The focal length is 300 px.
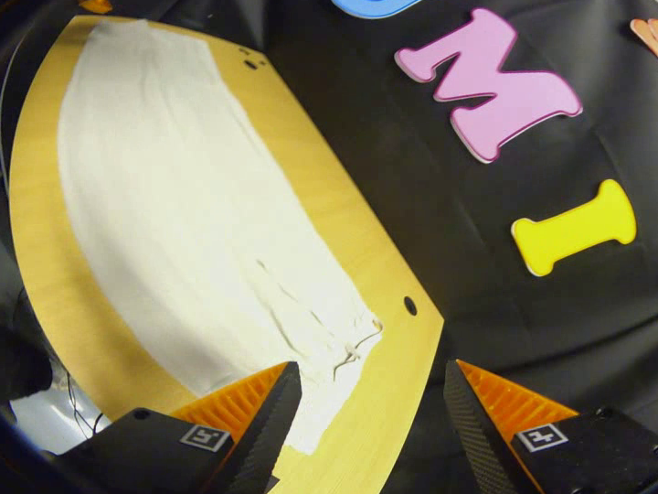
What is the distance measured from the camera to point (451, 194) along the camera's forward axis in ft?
2.08

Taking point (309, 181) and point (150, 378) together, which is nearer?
point (150, 378)

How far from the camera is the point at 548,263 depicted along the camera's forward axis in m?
0.55

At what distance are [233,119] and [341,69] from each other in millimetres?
353

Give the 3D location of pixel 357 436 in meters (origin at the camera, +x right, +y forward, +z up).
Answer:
(0.027, 0.324, -0.297)

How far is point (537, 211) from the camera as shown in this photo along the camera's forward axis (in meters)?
0.53

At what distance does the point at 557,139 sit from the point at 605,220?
23.8 cm

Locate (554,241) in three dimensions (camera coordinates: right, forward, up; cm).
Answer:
(51.0, 52.4, 1.2)

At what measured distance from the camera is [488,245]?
2.061 ft

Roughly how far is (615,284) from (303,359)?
2.446 ft

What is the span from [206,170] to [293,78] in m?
0.55

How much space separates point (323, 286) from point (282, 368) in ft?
1.07

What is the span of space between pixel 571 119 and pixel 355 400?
73.0cm

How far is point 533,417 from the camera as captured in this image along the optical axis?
0.214 feet

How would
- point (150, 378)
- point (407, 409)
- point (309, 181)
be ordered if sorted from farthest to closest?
1. point (309, 181)
2. point (407, 409)
3. point (150, 378)

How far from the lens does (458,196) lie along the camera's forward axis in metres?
0.62

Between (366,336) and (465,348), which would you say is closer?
(366,336)

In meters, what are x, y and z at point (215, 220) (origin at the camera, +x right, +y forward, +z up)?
(-0.150, 0.361, 0.037)

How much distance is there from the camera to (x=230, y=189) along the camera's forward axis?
1.361 ft

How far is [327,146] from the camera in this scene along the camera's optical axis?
2.604ft

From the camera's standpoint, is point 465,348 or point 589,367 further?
point 465,348

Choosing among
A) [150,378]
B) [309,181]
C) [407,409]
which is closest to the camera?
[150,378]

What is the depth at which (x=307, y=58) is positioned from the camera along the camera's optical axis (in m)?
0.67
